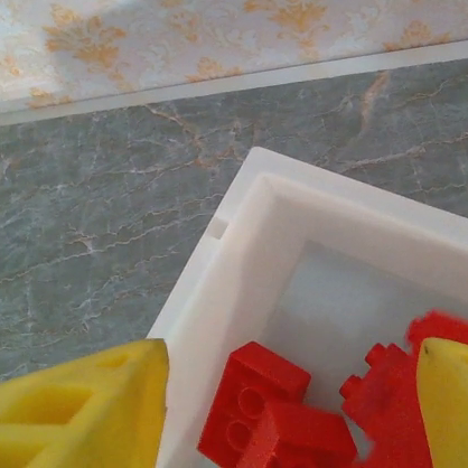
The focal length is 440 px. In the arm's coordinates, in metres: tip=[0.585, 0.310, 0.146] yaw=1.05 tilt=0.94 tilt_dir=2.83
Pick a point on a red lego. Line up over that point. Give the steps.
Red lego: at (297, 434)
Where the gripper would land: (355, 381)
Gap right in the image ≈ -0.020 m
Gap up in the image ≈ -0.017 m
Image right, in the arm's axes = (cos(yaw), sin(yaw)) = (cos(1.05), sin(1.05)) = (0.498, 0.867)
Image up, in the arm's axes = (-sin(yaw), cos(yaw)) = (-0.867, 0.498)
Move = gap right * image right + gap up * image up = -0.020 * (0.498, 0.867) + (-0.017) * (-0.867, 0.498) = (0.005, -0.026) m
Goal = tip + move = (0.585, 0.310) + (0.005, -0.026) = (0.590, 0.284) m
Length of the move = sqrt(0.005^2 + (-0.026)^2) = 0.026 m
Lined up before moving (within 0.02 m)? 0.026 >= 0.02, so no
